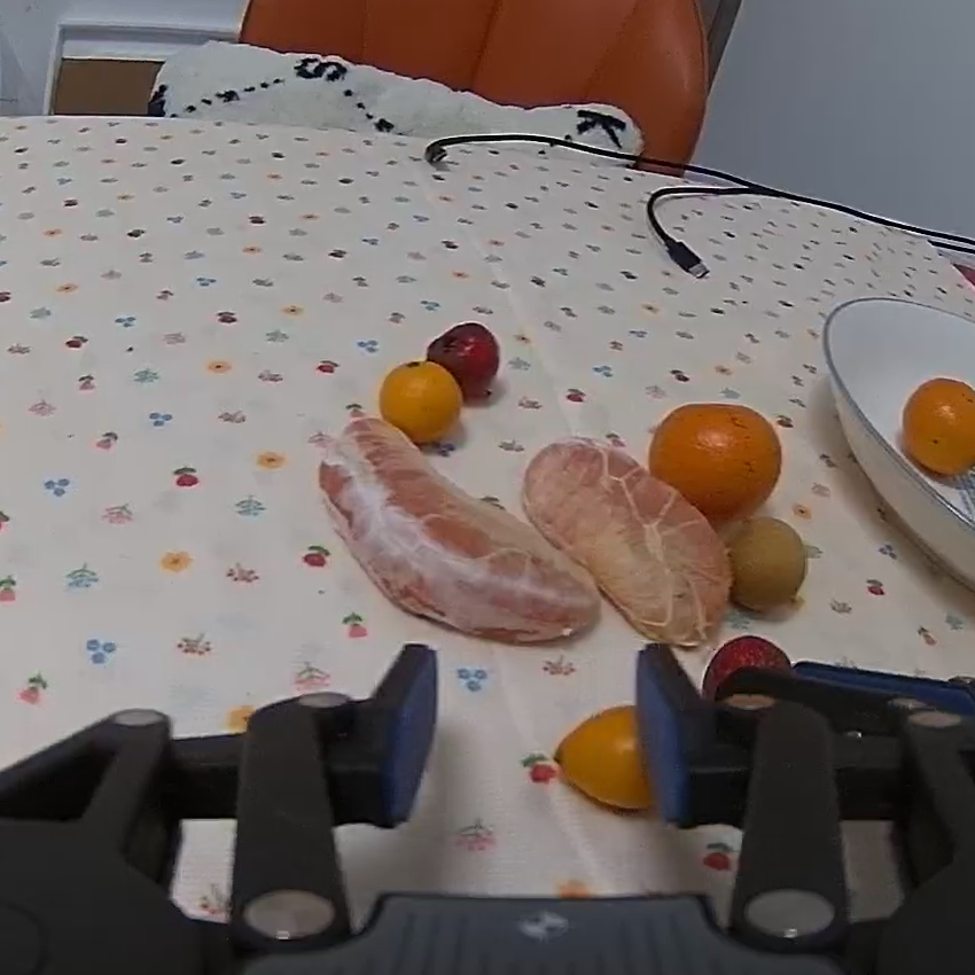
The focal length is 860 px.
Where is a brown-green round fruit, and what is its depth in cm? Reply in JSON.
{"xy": [765, 563], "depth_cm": 23.3}
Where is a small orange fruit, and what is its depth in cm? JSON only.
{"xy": [605, 758], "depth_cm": 17.7}
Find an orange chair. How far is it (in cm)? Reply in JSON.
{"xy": [482, 7], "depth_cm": 81.3}
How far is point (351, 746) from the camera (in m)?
0.106
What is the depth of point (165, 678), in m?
0.175
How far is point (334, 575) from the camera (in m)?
0.214
